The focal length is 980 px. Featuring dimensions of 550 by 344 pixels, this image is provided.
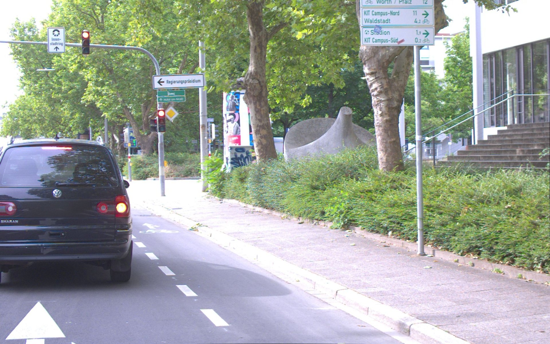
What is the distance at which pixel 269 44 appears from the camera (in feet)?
86.4

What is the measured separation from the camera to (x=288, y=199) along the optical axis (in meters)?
20.8

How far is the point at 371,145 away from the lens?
21.5 meters

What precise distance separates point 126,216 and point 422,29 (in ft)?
15.6

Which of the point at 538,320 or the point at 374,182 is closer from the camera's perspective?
the point at 538,320

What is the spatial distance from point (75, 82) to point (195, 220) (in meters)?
53.5

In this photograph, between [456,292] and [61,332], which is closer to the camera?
[61,332]

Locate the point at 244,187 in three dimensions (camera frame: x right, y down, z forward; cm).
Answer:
(-78, 49, 2646)

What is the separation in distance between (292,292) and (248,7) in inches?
561

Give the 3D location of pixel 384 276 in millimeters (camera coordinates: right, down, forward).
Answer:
(1309, 1259, 11536)

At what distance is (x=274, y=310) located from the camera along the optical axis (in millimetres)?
9867

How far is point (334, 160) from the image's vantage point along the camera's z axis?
20308 mm

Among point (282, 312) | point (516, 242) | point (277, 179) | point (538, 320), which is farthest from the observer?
point (277, 179)

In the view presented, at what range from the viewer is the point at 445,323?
853 centimetres

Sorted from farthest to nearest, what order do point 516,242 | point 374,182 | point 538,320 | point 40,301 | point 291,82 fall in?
point 291,82, point 374,182, point 516,242, point 40,301, point 538,320

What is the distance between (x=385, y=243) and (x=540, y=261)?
4593 millimetres

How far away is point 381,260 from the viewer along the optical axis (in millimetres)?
13098

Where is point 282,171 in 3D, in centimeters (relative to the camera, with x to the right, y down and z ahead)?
(19, 6, 2166)

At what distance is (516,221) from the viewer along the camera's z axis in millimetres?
11341

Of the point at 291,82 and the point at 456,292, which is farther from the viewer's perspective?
the point at 291,82

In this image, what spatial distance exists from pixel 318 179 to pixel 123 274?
27.8 feet

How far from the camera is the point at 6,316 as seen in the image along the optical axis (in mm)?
9473

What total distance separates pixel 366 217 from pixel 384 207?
53 centimetres
